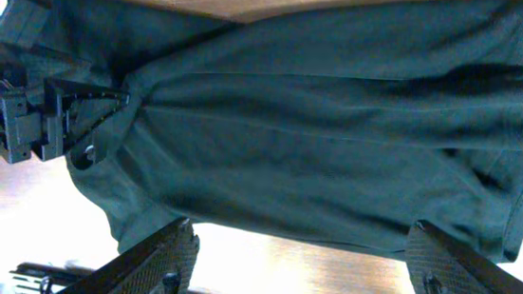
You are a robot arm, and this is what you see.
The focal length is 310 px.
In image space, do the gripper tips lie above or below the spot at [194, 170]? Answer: Below
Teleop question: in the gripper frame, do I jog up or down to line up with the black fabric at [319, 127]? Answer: Down
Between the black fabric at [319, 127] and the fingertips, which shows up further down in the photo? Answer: The fingertips
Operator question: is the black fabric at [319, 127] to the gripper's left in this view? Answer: No
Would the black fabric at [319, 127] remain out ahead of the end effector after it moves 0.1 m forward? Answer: Yes
